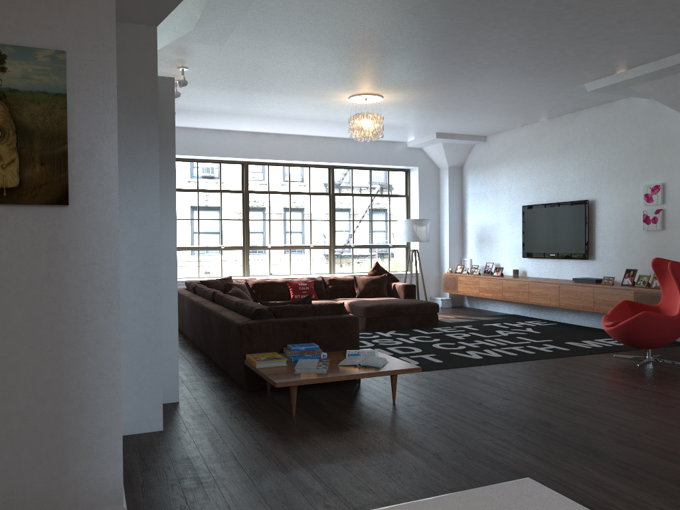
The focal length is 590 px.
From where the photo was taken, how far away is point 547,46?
5.49 m

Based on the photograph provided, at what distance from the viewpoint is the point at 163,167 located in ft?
14.2

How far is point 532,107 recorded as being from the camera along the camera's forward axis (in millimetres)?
7954

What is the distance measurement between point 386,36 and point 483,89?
225 centimetres

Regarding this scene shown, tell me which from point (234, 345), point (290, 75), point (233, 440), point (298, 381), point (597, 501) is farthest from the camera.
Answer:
point (290, 75)

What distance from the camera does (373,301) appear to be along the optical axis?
8320 mm

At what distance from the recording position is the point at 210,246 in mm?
9637

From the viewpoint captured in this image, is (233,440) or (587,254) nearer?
(233,440)

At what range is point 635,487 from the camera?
281 cm

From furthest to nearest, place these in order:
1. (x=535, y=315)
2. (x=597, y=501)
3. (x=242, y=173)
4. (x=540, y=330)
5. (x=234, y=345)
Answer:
(x=242, y=173) → (x=535, y=315) → (x=540, y=330) → (x=234, y=345) → (x=597, y=501)

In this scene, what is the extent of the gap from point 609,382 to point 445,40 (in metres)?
3.28

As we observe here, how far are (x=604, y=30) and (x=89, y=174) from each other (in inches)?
179

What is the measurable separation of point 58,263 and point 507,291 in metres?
7.61

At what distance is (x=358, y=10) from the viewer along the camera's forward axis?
460 centimetres

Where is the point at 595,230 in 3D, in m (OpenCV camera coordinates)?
(3.46, -0.34, 7.98)

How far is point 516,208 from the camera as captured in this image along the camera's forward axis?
371 inches

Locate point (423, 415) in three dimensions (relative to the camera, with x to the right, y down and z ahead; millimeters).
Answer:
(568, 1092, 4010)

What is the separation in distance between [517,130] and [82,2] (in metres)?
8.09

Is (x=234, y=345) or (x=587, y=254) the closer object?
(x=234, y=345)

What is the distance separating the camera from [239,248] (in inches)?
387

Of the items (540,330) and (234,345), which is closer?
(234,345)

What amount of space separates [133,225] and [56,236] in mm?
1336

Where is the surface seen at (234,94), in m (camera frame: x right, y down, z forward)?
(-1.28, -1.94, 7.14)
